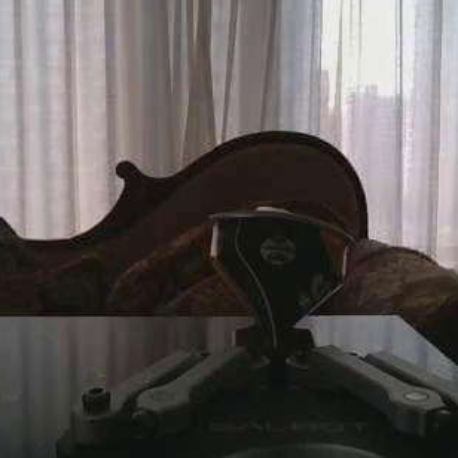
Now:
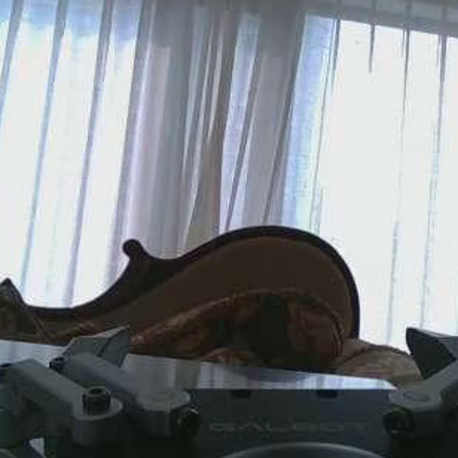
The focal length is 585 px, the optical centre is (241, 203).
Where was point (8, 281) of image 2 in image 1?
[1, 220]
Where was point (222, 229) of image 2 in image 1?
[219, 135]
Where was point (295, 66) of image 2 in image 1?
out of view
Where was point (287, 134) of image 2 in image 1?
[277, 27]
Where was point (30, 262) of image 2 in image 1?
[24, 194]
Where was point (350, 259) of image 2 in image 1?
[353, 156]
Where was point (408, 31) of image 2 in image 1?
out of view
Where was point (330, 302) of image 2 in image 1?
[336, 207]
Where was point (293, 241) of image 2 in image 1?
[293, 145]
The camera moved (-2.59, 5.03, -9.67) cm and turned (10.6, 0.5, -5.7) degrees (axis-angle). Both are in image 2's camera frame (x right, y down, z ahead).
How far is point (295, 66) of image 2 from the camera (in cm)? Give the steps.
Match in image 1: out of view, so can't triangulate
Estimated depth ≈ 281.2 cm
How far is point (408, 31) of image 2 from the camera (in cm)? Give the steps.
Match in image 1: out of view, so can't triangulate
Estimated depth ≈ 288.3 cm
